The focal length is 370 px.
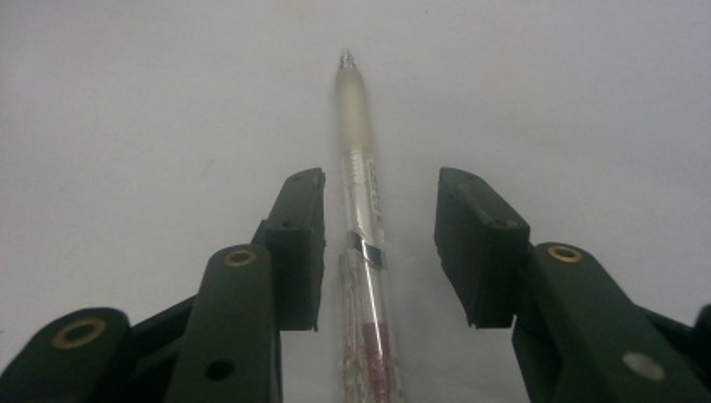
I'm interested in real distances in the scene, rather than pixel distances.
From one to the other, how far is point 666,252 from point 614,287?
77mm

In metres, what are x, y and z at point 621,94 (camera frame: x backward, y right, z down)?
(-0.146, 0.108, -0.044)

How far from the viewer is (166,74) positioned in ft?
0.534

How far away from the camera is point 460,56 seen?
0.160m

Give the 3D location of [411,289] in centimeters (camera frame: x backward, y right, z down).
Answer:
(-11.5, 1.8, 2.7)

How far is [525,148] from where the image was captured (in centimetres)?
13.7

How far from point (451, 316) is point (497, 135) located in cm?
7.2

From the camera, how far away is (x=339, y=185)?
0.437ft

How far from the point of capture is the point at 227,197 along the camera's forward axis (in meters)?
0.133

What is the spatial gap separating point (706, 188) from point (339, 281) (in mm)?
132

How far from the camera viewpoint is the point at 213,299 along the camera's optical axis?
61 mm

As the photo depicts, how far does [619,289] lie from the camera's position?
0.063 m

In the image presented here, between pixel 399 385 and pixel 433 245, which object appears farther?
pixel 433 245

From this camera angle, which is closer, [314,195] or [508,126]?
[314,195]

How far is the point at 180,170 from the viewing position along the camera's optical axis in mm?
139

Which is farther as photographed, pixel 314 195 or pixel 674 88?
pixel 674 88

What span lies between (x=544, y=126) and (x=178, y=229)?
0.466 feet
